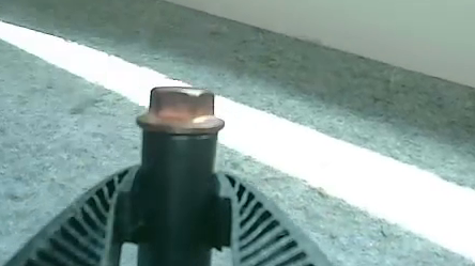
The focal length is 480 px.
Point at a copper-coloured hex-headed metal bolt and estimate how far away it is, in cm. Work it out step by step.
Position in the image: (182, 110)
Edge pixels: (180, 87), (180, 134)
Span in pixels = 134 - 87 = 47 px
Physical span ~ 1.2 cm
Depth = focal length * physical span / span in pixels = 480 * 1.2 / 47 = 12.3 cm
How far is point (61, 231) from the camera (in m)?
0.098
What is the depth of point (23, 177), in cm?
30.6
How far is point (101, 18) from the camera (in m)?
0.521
